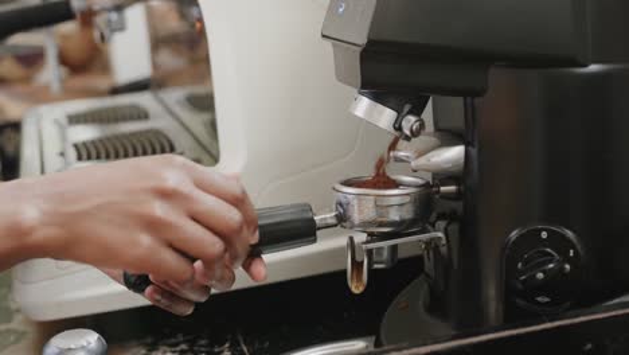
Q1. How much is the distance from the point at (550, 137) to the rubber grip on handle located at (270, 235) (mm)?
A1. 207 mm

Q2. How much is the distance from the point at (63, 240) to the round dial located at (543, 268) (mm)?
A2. 331 mm

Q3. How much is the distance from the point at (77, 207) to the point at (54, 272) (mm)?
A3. 237 mm

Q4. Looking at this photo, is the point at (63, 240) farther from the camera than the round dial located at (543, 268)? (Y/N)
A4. N

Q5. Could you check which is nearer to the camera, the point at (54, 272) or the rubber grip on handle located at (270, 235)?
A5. The rubber grip on handle located at (270, 235)

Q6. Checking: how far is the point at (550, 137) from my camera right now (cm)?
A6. 73.6 cm

